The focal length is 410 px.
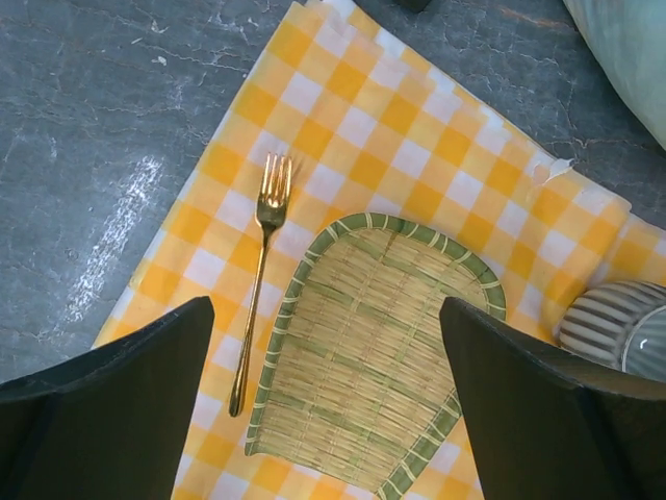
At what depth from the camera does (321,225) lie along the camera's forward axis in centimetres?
32.7

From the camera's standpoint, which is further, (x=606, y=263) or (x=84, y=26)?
(x=606, y=263)

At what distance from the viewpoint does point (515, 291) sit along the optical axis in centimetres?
33.9

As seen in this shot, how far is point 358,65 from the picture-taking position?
319 mm

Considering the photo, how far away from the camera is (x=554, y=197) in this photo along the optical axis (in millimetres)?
341

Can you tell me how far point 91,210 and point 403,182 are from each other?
0.246 m

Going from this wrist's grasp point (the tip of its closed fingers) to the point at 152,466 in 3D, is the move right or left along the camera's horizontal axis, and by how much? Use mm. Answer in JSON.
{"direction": "left", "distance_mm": 43}

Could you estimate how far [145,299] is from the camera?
31.6 centimetres

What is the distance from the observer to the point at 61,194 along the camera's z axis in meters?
0.310

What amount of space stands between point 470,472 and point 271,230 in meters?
0.272

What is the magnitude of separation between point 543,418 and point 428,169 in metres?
0.271

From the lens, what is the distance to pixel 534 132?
0.343m

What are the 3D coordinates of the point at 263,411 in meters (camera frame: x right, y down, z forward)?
(-0.051, 0.121, 0.305)

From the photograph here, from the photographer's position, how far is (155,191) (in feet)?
1.040

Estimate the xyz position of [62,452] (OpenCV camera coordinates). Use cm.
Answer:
(-4.5, 3.4, 6.7)

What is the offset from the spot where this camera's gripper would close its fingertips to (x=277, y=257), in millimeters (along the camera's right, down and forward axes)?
(-41, -15, 177)

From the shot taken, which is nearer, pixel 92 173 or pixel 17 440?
pixel 17 440

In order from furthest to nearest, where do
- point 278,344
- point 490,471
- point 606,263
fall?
1. point 606,263
2. point 278,344
3. point 490,471

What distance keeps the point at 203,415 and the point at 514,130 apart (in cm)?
34.7

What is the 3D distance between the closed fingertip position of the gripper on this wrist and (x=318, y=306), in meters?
0.169

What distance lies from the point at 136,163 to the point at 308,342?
0.633 feet

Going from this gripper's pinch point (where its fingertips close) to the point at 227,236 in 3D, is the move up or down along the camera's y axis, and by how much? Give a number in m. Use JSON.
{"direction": "up", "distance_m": 0.032}

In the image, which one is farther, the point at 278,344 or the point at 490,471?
the point at 278,344

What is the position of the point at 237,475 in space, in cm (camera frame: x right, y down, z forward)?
(-7.7, 18.6, 33.4)

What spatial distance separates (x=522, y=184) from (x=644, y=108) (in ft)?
0.315

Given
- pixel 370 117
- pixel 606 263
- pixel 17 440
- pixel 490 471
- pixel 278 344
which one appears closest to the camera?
pixel 17 440

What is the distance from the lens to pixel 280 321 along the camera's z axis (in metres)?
0.296
